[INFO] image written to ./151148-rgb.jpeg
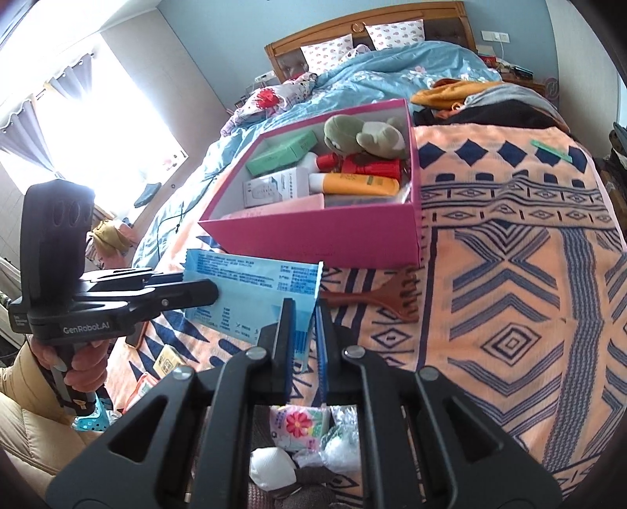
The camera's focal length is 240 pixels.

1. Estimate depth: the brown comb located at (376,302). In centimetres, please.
Roughly 25.0 centimeters.
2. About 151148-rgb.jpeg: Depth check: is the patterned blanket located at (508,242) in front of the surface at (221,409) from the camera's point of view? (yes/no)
No.
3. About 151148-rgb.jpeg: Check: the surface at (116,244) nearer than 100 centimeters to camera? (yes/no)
No.
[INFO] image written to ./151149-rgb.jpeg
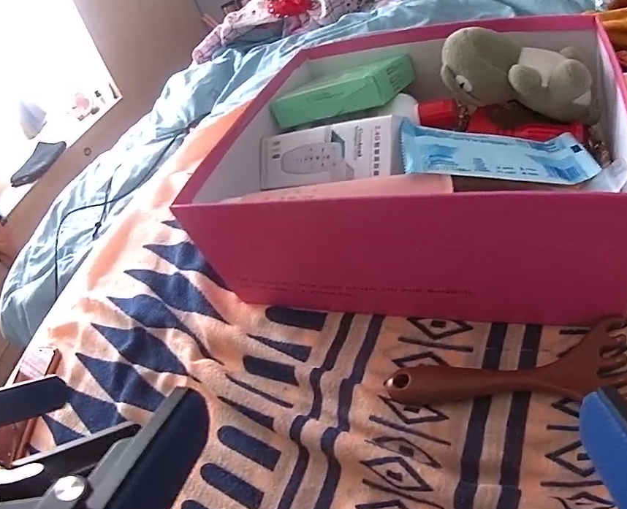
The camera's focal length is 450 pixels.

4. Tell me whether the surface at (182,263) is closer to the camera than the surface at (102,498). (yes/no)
No.
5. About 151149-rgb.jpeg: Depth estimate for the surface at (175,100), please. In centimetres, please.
Roughly 116.1 centimeters.
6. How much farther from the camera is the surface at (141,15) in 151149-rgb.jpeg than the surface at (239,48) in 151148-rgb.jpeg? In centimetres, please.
45.5 centimeters.
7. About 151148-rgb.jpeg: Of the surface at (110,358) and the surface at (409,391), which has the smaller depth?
The surface at (409,391).
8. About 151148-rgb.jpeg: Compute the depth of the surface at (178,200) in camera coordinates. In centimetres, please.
Roughly 103.9 centimeters.
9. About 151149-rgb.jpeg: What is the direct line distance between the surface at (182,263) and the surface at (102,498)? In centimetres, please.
Roughly 37.4 centimeters.
